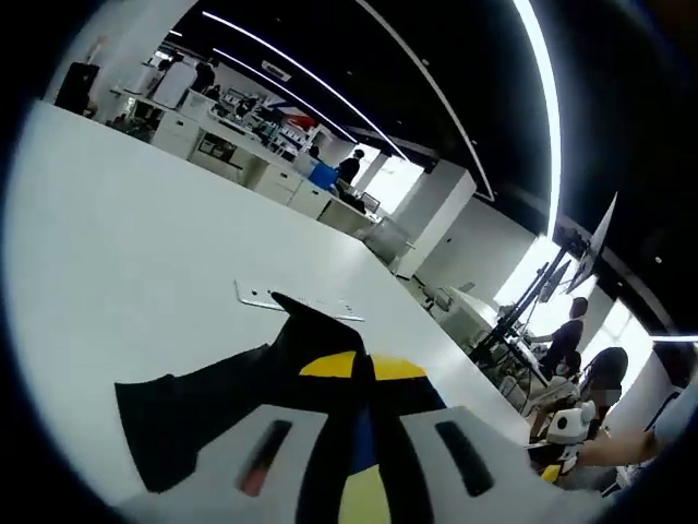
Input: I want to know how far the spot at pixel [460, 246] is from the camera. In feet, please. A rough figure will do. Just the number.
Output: 16
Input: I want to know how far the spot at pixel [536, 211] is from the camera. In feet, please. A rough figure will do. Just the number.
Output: 11
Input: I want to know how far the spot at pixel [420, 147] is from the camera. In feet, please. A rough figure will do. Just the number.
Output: 15
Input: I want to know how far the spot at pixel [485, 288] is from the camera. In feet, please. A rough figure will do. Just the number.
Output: 14
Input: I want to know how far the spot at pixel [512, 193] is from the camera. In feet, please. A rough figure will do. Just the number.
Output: 12
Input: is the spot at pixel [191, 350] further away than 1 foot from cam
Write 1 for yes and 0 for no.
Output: 0
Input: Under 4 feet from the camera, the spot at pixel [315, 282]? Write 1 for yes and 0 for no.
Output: 1
